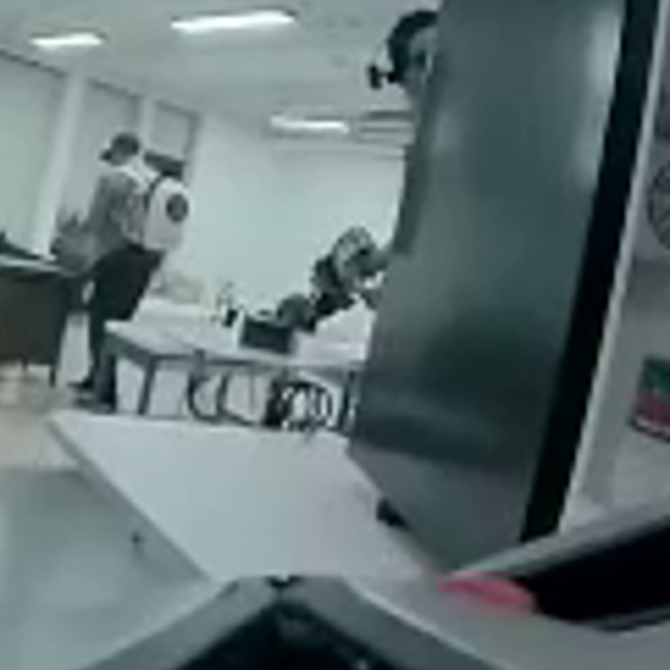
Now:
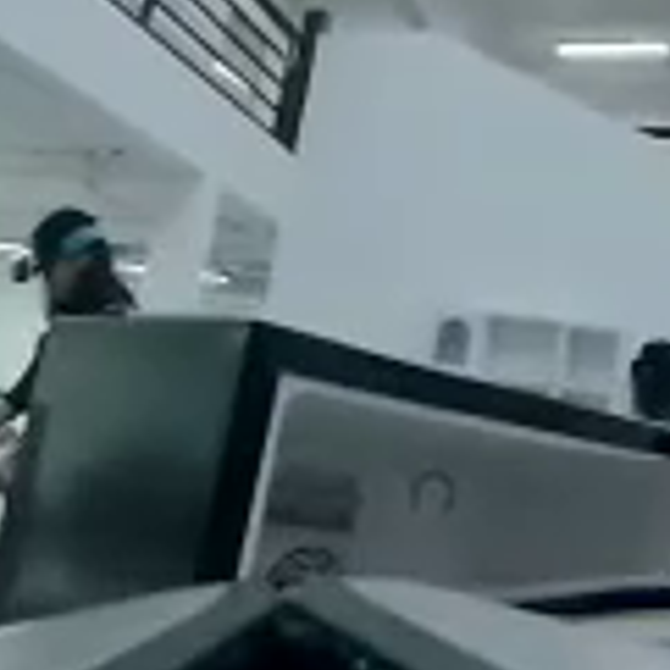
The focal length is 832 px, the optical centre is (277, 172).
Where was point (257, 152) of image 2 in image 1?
hidden
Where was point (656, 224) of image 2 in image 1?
out of view
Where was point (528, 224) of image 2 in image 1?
out of view
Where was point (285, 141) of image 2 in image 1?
out of view
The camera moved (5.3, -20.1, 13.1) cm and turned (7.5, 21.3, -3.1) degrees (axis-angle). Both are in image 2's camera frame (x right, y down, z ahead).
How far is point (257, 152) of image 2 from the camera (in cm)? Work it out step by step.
Match in image 1: hidden, so can't triangulate
Estimated depth ≈ 519.0 cm
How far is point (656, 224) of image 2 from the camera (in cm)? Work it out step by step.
Match in image 1: out of view, so can't triangulate
Estimated depth ≈ 438.2 cm
